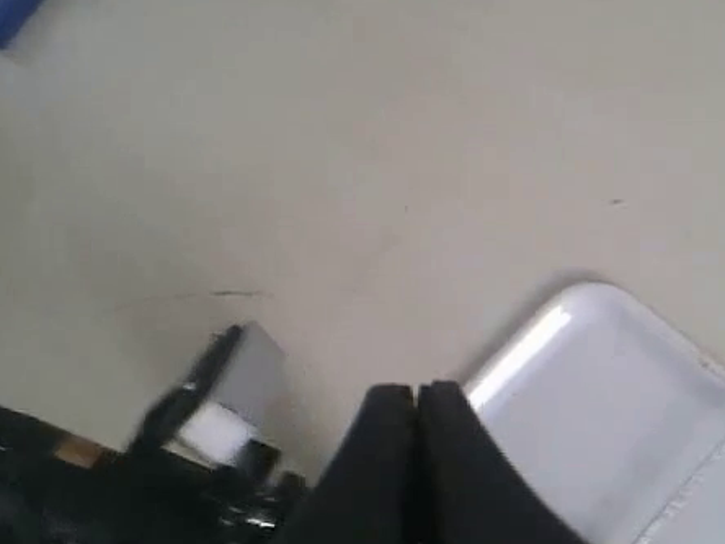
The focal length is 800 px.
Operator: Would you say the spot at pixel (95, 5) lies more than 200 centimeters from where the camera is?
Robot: No.
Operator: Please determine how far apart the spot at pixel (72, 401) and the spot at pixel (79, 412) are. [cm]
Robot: Approx. 1.5 centimeters.
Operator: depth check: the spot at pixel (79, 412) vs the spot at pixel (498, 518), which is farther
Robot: The spot at pixel (79, 412).
